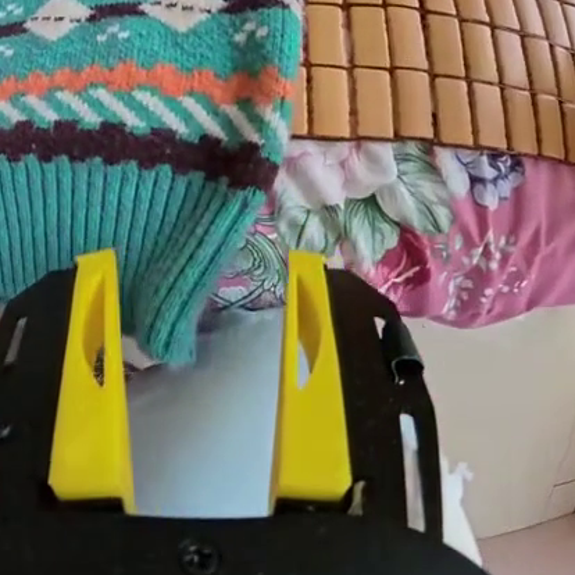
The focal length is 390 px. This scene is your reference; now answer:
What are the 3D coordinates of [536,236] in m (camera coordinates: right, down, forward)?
(0.174, -0.031, 0.245)

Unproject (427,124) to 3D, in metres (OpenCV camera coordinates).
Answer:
(0.090, -0.097, 0.224)

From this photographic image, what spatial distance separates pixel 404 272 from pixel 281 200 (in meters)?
0.10

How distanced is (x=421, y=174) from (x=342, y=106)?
6.4cm

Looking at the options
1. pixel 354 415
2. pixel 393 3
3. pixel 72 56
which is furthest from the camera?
pixel 393 3

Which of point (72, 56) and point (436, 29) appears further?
point (436, 29)

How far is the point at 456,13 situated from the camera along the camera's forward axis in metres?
0.22

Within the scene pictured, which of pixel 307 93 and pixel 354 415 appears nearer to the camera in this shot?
pixel 354 415

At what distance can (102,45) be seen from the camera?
0.15 metres

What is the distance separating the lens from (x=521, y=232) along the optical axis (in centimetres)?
24.4

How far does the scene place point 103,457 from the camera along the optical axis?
0.06 m

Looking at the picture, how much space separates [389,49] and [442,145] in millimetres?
68

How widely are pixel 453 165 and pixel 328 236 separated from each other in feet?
0.30

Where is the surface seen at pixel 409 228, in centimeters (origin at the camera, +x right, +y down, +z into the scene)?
(7.7, -3.5, 24.1)

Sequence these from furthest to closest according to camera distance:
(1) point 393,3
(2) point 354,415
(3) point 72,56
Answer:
(1) point 393,3 → (3) point 72,56 → (2) point 354,415

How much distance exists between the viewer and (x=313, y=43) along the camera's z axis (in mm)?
211

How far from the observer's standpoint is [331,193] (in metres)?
0.23

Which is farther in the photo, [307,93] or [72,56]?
[307,93]

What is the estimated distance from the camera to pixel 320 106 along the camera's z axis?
217 mm

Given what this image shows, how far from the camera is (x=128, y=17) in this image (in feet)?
0.49

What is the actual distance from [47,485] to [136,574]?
2.5cm

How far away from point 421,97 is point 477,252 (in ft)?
0.34

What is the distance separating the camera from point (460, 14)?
8.50 inches
